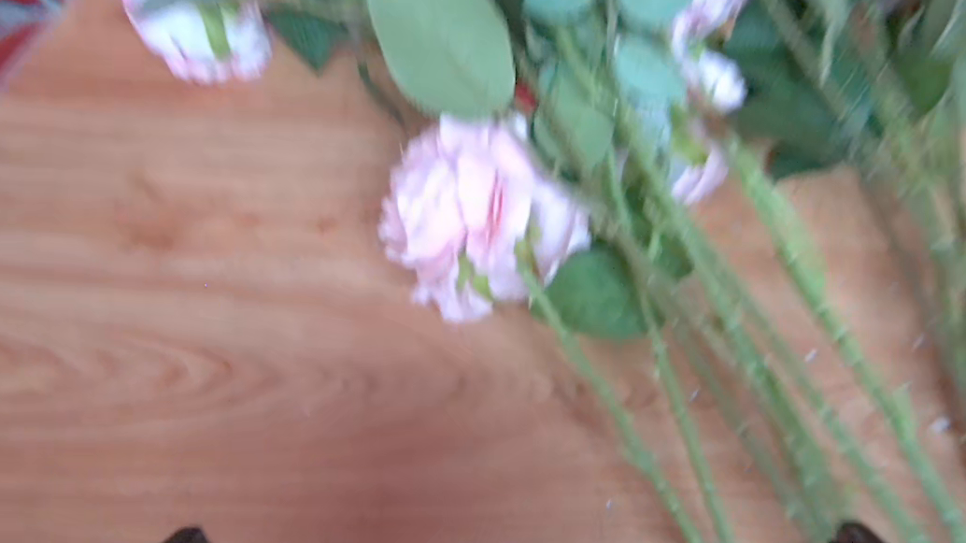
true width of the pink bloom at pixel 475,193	0.056 metres
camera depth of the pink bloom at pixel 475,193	0.208 metres
